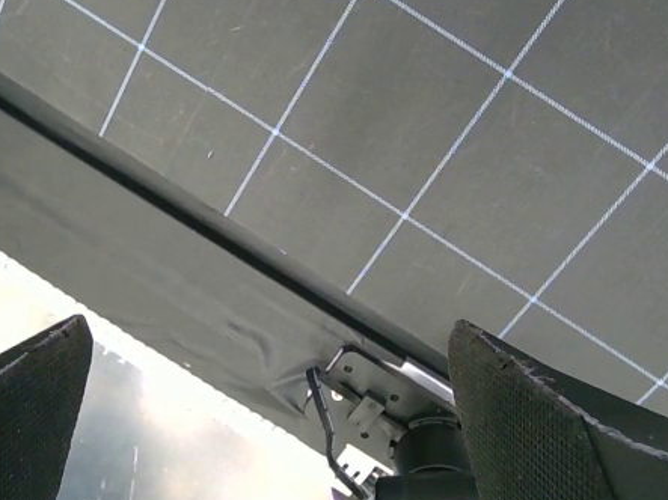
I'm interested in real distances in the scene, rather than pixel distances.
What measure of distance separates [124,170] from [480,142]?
25.2cm

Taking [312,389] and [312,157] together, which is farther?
[312,389]

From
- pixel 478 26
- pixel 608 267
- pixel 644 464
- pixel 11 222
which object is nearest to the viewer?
pixel 644 464

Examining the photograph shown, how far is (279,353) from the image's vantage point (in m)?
0.445

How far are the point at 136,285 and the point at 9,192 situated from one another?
0.399ft

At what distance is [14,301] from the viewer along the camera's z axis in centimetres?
45.9

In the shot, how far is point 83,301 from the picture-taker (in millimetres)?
452

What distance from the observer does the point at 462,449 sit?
15.89 inches

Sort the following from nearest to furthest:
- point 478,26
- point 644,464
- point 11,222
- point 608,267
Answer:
point 644,464 < point 478,26 < point 608,267 < point 11,222

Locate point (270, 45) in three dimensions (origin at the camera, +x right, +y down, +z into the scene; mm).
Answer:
(-42, -133, 384)

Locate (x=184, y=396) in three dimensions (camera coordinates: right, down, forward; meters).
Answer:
(-0.121, 0.119, 0.466)

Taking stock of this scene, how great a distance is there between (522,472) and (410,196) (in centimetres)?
30.8

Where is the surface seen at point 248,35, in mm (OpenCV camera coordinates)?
(-56, -141, 383)

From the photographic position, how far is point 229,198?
1.370 ft

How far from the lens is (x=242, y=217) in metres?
0.420

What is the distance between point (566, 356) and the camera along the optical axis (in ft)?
1.392

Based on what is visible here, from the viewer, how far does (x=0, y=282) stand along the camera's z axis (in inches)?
17.94

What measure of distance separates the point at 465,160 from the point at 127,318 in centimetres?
27.8

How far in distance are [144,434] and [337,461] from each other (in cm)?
16.5

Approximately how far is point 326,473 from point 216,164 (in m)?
0.259

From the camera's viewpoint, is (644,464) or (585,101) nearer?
(644,464)

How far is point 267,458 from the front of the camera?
0.475m
